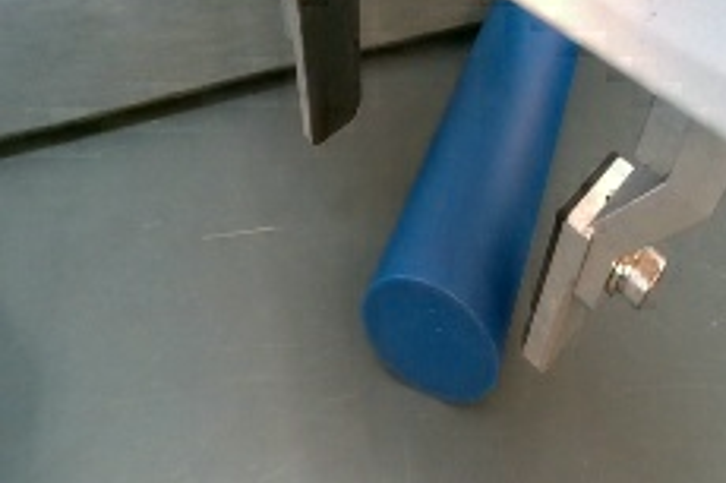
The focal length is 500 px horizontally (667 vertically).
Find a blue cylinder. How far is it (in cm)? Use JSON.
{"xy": [443, 288], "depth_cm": 12.2}
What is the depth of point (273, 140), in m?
0.21
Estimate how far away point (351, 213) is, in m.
0.19
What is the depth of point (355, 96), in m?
0.14
